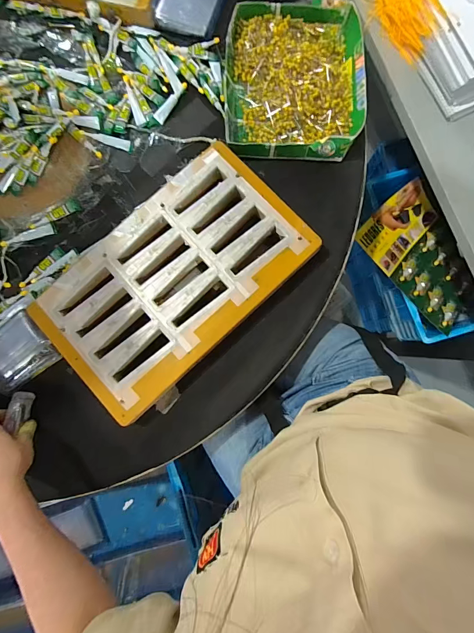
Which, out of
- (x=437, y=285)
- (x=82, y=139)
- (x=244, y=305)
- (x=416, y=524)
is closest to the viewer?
(x=416, y=524)

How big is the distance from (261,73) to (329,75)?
0.366 ft

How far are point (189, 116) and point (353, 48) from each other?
287 millimetres

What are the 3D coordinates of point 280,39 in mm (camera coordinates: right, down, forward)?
(72, -459, 529)

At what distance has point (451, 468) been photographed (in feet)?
0.654

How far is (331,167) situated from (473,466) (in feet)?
1.504

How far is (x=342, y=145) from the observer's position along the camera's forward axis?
492 millimetres

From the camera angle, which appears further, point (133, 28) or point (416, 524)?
point (133, 28)

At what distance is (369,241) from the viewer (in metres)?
0.667

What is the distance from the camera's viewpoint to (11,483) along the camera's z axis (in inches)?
15.89

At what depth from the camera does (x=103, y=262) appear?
1.595 ft

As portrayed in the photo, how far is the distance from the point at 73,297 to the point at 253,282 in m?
0.267

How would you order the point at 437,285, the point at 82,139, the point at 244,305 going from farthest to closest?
the point at 437,285 → the point at 82,139 → the point at 244,305

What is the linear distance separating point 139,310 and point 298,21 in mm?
558

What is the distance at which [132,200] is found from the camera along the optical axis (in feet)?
1.758

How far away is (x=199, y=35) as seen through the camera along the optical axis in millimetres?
552

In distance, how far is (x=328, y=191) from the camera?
1.685 ft

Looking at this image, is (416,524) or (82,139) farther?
(82,139)

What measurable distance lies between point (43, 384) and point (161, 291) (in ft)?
0.795

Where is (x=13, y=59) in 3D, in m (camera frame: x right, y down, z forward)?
(-0.404, -0.465, 0.578)

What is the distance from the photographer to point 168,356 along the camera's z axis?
46.5cm

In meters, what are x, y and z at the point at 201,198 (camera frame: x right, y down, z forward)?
(-0.054, -0.179, 0.493)

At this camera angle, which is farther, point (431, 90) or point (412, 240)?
point (412, 240)
